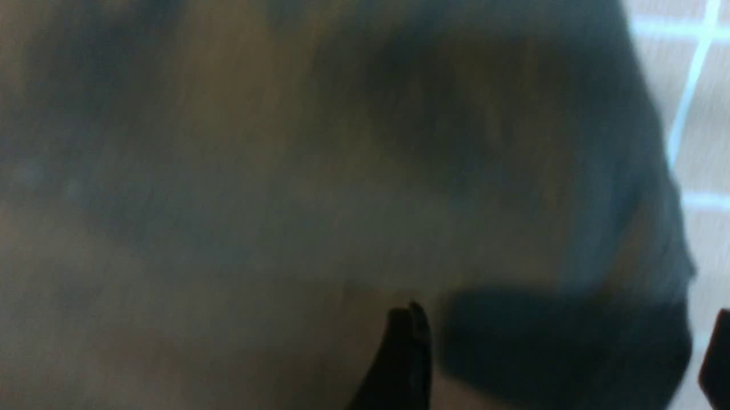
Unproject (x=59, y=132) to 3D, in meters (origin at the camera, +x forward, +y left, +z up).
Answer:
(0.125, 0.073, 0.019)

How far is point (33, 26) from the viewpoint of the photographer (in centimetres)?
11.8

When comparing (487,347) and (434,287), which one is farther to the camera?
(434,287)

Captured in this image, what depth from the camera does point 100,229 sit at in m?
0.13

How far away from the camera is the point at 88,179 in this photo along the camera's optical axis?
128 millimetres

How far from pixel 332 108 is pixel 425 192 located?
0.099ft

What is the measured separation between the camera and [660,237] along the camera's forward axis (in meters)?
0.13

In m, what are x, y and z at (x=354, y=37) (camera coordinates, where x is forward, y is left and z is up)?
(0.116, 0.002, 0.039)

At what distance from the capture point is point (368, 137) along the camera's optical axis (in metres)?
0.12

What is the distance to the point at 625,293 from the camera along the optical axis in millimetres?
132

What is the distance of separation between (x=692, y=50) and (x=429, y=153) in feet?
0.20

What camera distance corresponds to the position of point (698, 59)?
115 millimetres

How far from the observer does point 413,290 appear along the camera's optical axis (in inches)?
5.27

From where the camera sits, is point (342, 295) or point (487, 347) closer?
point (487, 347)

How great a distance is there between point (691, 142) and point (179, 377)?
14.4cm

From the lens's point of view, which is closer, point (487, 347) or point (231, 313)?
point (487, 347)

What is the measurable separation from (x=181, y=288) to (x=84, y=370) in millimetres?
40

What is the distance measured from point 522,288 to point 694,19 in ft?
0.24

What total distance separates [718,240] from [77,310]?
0.544 ft

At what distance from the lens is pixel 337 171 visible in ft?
0.41

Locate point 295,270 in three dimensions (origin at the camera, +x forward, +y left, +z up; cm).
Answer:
(13.4, 1.8, -1.5)
